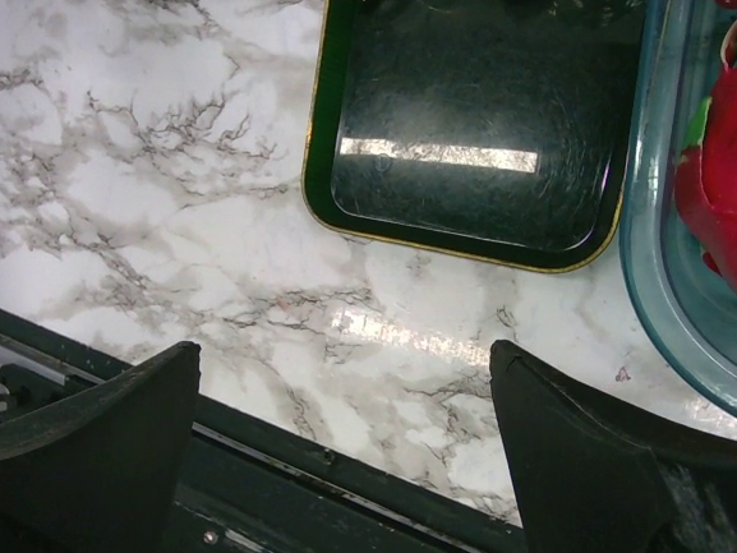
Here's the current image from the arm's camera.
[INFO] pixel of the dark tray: (x=475, y=157)
